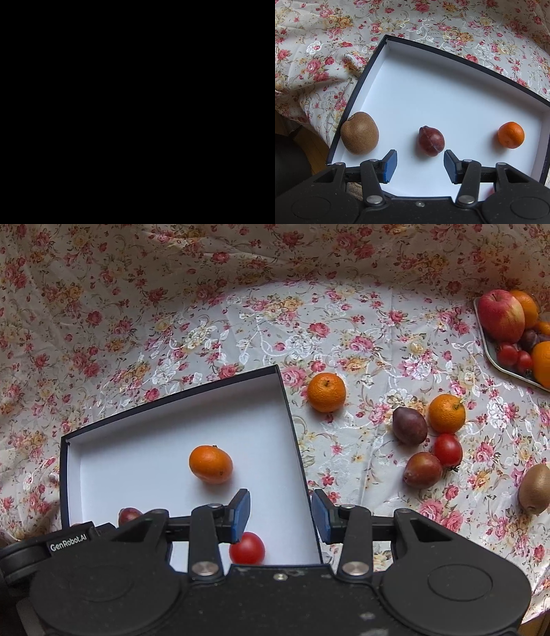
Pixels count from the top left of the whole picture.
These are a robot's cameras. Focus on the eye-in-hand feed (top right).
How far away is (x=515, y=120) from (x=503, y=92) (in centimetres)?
5.3

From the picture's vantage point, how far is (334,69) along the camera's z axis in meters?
0.236

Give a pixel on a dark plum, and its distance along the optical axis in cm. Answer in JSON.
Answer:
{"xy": [430, 141], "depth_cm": 19.6}

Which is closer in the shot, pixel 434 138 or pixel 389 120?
pixel 434 138

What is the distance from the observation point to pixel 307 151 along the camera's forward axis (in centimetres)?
61.2

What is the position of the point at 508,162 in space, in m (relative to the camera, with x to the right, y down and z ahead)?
(0.155, 0.083, 0.211)

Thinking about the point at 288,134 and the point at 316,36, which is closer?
the point at 316,36

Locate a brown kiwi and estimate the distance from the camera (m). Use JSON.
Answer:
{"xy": [359, 136], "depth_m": 0.185}

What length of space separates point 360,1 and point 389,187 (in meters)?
0.341

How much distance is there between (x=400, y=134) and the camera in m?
0.229

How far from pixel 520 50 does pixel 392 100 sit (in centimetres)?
29.8

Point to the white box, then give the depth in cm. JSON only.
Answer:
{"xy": [440, 89], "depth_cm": 24.4}

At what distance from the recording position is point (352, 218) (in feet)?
0.151

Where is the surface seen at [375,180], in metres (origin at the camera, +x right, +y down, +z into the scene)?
(-0.020, 0.036, 0.075)

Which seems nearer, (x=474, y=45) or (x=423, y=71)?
(x=423, y=71)

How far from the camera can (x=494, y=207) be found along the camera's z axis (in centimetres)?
4.8

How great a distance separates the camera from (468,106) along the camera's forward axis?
0.236 metres

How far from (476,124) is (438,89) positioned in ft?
0.266

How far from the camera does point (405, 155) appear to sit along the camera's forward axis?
0.221 meters

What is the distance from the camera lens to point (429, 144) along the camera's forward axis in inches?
7.71

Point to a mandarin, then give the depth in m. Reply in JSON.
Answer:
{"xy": [511, 135], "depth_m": 0.189}
